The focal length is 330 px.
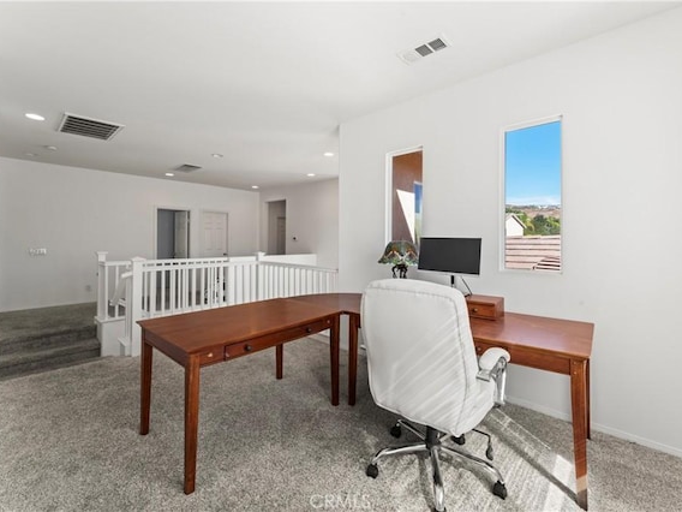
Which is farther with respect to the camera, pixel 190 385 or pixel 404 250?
pixel 404 250

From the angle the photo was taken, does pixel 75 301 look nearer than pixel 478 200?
No

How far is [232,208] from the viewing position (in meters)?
8.14

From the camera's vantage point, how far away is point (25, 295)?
543 centimetres

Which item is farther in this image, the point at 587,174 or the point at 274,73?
the point at 274,73

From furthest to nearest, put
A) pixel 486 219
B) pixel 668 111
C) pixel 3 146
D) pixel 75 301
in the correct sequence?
pixel 75 301 > pixel 3 146 > pixel 486 219 > pixel 668 111

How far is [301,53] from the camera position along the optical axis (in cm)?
238

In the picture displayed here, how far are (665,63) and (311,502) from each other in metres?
3.11

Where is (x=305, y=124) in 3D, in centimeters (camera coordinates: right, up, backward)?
(-41, 152, -385)

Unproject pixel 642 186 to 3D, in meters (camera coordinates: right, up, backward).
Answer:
(1.85, 0.42, -2.05)

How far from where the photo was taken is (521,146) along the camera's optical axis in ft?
8.42

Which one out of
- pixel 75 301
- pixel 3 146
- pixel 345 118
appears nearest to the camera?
pixel 345 118

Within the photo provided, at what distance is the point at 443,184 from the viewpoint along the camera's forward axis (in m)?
2.91

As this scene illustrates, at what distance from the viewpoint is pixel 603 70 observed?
218cm

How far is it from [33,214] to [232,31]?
5585 millimetres

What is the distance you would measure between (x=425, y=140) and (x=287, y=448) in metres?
2.67

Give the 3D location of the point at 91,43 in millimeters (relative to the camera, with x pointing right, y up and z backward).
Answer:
(-1695, 1442, -2254)

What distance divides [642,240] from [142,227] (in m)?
7.48

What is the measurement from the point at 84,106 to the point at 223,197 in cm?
471

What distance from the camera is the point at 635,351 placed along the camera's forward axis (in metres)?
2.09

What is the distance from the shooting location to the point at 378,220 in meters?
3.45

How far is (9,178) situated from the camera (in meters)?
5.29

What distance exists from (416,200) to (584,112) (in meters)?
1.41
